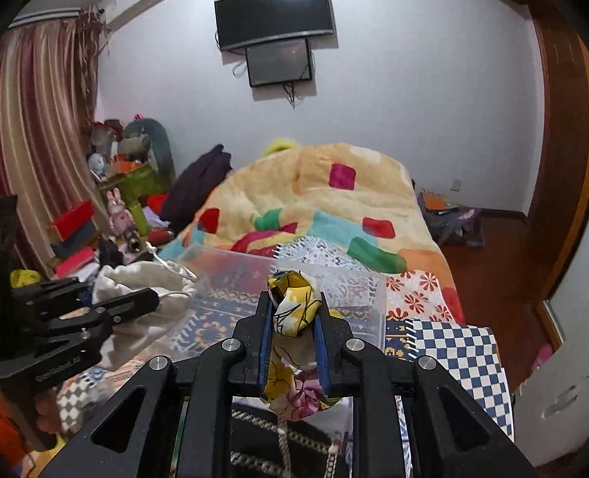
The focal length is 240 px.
depth diff the surface at (289, 143) - the surface at (298, 367): 1399 millimetres
farther one between the yellow printed cloth at (296, 307) and the surface at (309, 228): the surface at (309, 228)
